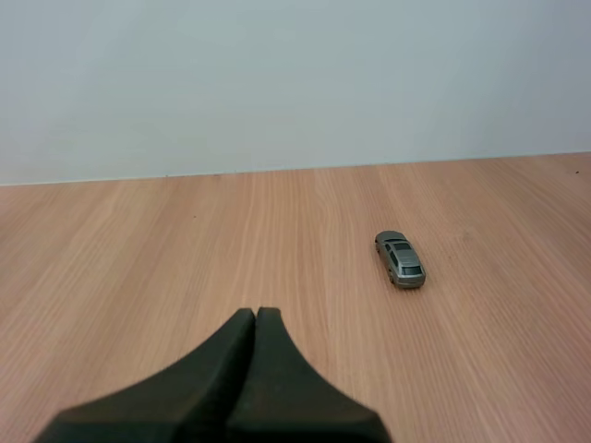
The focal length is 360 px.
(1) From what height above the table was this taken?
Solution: 221mm
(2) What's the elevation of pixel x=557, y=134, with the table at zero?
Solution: 28mm
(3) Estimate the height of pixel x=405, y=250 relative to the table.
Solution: 22mm
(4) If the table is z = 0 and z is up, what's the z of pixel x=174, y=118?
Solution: 79mm
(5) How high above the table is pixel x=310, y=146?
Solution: 31mm
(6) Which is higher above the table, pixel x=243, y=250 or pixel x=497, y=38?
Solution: pixel x=497, y=38
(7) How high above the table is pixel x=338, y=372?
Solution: 0mm
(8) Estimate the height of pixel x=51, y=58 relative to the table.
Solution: 157mm
